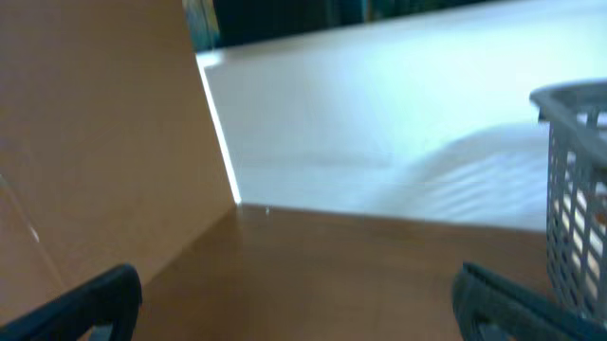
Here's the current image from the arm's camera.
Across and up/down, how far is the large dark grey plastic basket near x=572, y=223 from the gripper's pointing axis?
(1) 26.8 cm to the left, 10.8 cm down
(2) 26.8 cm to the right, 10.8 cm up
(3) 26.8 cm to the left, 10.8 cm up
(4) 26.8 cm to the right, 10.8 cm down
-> 4
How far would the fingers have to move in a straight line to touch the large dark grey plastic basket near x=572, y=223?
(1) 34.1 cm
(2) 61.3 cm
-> 1
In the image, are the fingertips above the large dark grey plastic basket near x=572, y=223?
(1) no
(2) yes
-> 1
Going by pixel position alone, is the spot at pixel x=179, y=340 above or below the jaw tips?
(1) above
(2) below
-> 2
